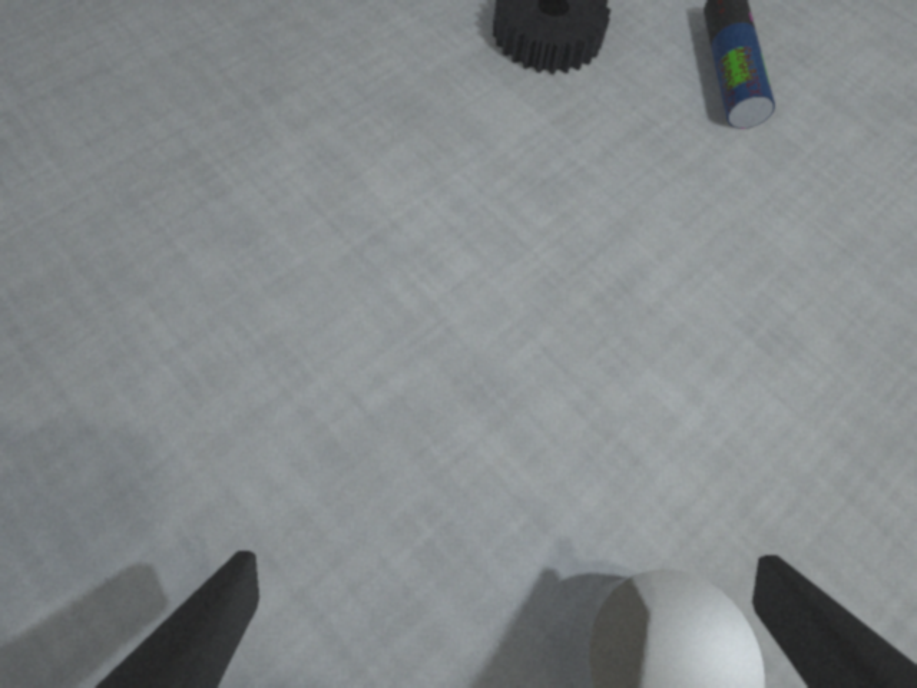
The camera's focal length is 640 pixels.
My fingers vs the gear at (550, 35): how far apart, left to right? -> 2.8 centimetres to the right
Which way is the battery at (738, 63), left or right of the gripper jaws? -> Right
The gear at (550, 35): how far in front of the fingers, along the direction the hand points? -> 17.3 centimetres
How far above or below the gripper's pointing line does the battery at (738, 63) sit in the in-hand camera? -> 12.3 centimetres up
How far must the end effector travel sideways and vertically to aim directly at the spot at (701, 46)? -> 9.8 centimetres to the right, then 13.5 centimetres up
left or right of the gripper, the spot at (298, 533)? -> Left
